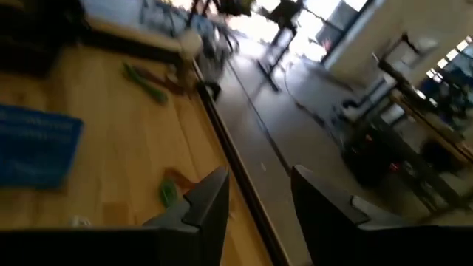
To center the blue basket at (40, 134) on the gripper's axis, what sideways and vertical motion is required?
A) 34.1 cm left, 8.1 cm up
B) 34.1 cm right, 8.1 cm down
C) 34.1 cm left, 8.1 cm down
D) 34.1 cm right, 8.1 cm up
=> C)
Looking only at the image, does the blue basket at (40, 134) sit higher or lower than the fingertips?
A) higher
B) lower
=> A)
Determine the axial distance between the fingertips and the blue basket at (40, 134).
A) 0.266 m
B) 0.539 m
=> A)
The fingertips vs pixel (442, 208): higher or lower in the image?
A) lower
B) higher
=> B)
